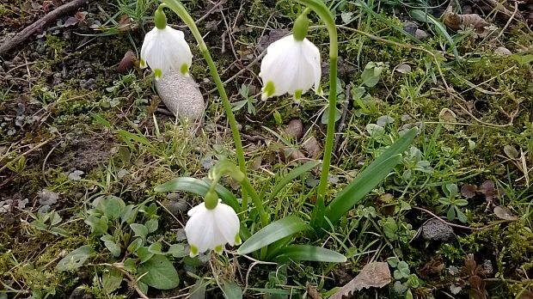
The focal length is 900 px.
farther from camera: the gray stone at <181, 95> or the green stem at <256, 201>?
The gray stone.
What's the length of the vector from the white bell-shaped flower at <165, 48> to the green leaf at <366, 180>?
Approximately 9.9 centimeters.
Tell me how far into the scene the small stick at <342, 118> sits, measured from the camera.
Approximately 44.8 centimeters.
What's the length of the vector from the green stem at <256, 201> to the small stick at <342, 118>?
Approximately 10.0 centimeters.
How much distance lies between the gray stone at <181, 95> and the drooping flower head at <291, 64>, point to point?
Approximately 15.3 centimeters.
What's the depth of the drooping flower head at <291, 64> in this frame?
Approximately 31.6 centimeters.
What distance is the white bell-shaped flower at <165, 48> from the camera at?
Approximately 33.8 centimeters.
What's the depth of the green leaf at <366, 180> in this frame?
Approximately 36.9 centimeters.
